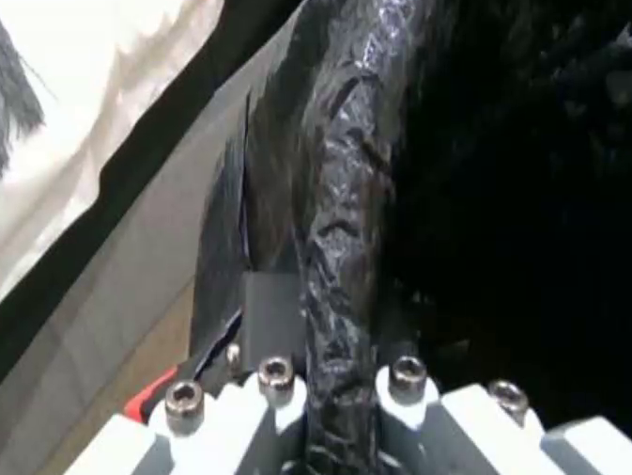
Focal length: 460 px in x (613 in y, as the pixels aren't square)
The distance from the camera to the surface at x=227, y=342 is 11.9 cm.
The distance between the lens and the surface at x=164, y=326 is 69.4 cm.
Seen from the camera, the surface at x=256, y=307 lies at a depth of 11.2 cm.
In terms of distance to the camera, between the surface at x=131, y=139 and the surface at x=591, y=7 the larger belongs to the surface at x=131, y=139.
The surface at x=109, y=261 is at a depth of 56.9 cm.
